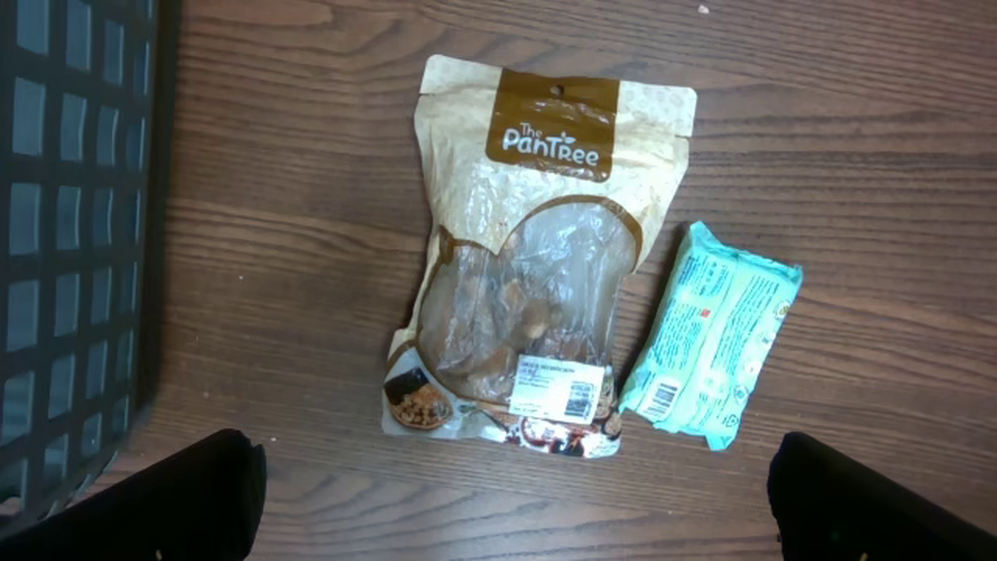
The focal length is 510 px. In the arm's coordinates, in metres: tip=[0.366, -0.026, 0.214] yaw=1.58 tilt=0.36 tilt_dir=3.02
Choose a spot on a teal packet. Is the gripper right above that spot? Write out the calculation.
Teal packet: at (732, 289)
Where the gripper would land: (482, 305)
Offset right in the image ≈ 0.145 m
Offset up in the image ≈ 0.011 m
Image right, in the arm's axes = (cos(yaw), sin(yaw)) = (cos(1.58), sin(1.58)) = (-0.009, 1.000)
Image up, in the arm's axes = (-sin(yaw), cos(yaw)) = (-1.000, -0.009)
Move = offset right × image right + offset up × image up = 0.145 × (-0.009, 1.000) + 0.011 × (-1.000, -0.009) = (-0.012, 0.145) m
Goal = tip + move = (0.366, -0.026) + (-0.012, 0.145) = (0.354, 0.119) m
Length of the move = √((-0.012)² + 0.145²) = 0.145 m
Lined up (within 0.02 m)? 0.145 ≥ 0.02, so no
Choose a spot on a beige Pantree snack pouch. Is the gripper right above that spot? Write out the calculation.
Beige Pantree snack pouch: at (555, 153)
Where the gripper would land: (482, 305)
Offset right in the image ≈ 0.040 m
Offset up in the image ≈ 0.086 m
Image right, in the arm's axes = (cos(yaw), sin(yaw)) = (cos(1.58), sin(1.58)) = (-0.009, 1.000)
Image up, in the arm's axes = (-sin(yaw), cos(yaw)) = (-1.000, -0.009)
Move = offset right × image right + offset up × image up = 0.040 × (-0.009, 1.000) + 0.086 × (-1.000, -0.009) = (-0.086, 0.039) m
Goal = tip + move = (0.366, -0.026) + (-0.086, 0.039) = (0.280, 0.013) m
Length of the move = √((-0.086)² + 0.039²) = 0.094 m
Lined up (within 0.02 m)? 0.094 ≥ 0.02, so no
